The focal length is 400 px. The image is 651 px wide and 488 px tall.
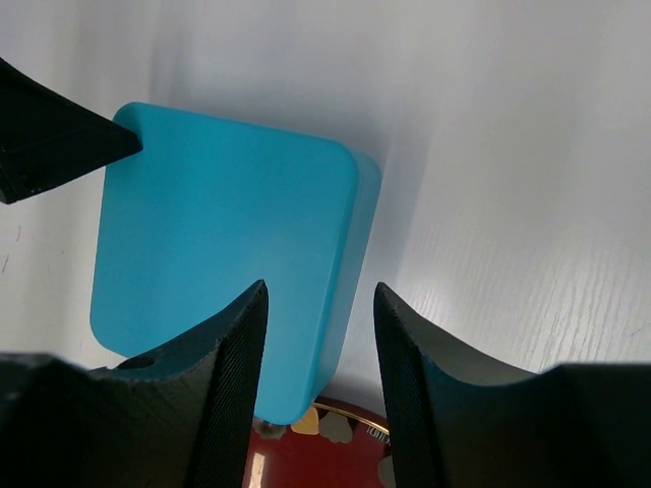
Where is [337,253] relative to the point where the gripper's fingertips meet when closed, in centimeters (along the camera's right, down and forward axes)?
(0.9, -1.2, 8.1)

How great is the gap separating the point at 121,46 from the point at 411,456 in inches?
15.31

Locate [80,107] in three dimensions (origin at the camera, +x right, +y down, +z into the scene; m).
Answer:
(-0.142, -0.078, 0.227)

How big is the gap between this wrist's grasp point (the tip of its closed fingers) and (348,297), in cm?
13.2

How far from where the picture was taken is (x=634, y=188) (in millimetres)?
232

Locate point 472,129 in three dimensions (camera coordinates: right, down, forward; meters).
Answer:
(0.094, -0.074, 0.258)

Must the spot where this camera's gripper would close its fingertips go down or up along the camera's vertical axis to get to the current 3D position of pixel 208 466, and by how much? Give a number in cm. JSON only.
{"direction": "down", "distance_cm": 2.5}

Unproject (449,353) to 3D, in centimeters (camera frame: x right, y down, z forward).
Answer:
(2.6, 2.3, 8.4)

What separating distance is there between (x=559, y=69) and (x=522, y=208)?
0.086 metres

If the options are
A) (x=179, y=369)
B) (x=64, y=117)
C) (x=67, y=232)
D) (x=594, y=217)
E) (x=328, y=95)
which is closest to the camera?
(x=179, y=369)

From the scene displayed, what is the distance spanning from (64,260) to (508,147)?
40.7 centimetres

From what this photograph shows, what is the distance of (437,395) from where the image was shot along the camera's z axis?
6.4cm

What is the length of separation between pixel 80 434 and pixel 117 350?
286 millimetres

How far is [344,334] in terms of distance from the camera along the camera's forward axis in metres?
0.298

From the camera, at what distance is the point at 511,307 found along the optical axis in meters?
0.261

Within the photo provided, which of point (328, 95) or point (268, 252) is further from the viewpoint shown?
point (328, 95)

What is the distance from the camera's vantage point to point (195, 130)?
25.0cm

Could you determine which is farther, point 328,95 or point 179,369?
point 328,95

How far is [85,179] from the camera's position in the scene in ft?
1.214

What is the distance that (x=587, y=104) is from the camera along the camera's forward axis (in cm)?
23.5

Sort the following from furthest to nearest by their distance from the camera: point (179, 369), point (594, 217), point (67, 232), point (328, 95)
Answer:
1. point (67, 232)
2. point (328, 95)
3. point (594, 217)
4. point (179, 369)

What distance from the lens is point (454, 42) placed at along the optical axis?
0.256m

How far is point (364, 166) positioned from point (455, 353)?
169 millimetres

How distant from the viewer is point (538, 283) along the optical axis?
25.4 centimetres

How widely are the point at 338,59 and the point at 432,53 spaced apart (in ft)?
0.214

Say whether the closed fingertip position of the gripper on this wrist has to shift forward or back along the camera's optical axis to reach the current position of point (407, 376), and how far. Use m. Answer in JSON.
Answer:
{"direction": "back", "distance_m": 0.064}

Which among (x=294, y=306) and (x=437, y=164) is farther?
(x=437, y=164)
